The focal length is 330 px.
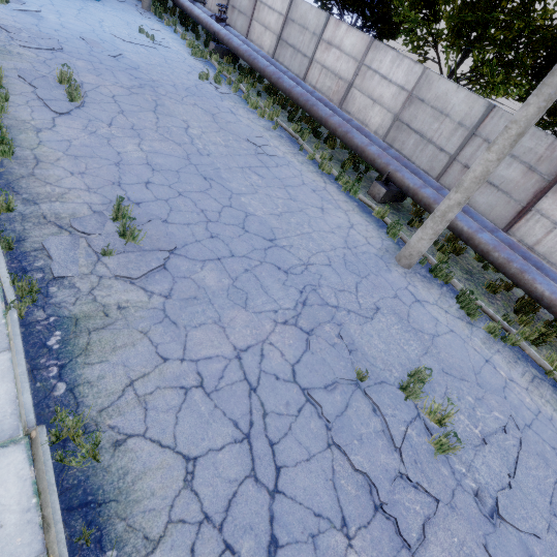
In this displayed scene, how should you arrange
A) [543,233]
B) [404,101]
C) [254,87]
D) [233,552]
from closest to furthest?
[233,552] → [543,233] → [404,101] → [254,87]

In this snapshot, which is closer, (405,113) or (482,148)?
(482,148)

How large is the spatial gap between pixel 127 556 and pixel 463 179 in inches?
314

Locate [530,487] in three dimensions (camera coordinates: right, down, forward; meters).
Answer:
(3.75, 3.09, 5.08)

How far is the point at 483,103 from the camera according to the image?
10.5 meters

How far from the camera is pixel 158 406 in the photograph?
387cm

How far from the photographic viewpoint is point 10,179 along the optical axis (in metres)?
5.40

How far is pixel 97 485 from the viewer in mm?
3194

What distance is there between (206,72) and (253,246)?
1015 cm

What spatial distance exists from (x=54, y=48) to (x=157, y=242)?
28.8ft

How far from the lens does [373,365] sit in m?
5.62

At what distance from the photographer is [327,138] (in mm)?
12979

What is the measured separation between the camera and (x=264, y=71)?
1372 cm

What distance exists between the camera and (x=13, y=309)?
385cm

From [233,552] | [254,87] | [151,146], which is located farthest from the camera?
[254,87]

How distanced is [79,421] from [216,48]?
18.3 metres

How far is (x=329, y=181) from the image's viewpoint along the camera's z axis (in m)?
10.5

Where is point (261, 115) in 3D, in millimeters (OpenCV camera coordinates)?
(-635, -6272, 12380)

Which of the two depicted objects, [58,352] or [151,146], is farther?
[151,146]

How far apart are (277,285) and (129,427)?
3.28m

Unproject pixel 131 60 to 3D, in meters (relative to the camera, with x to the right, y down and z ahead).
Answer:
(-5.26, -7.82, 11.48)

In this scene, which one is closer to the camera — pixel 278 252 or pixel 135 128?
pixel 278 252

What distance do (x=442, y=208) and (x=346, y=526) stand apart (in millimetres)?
6307
